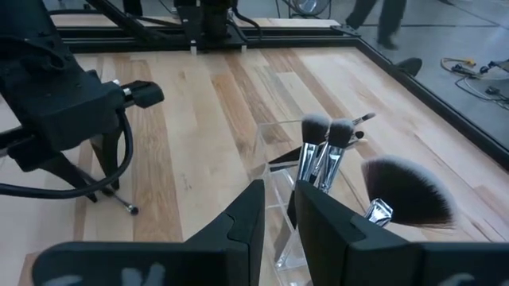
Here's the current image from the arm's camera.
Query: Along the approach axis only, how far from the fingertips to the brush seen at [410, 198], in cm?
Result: 5.2cm
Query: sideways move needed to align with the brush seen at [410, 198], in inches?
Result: Right 3.7in
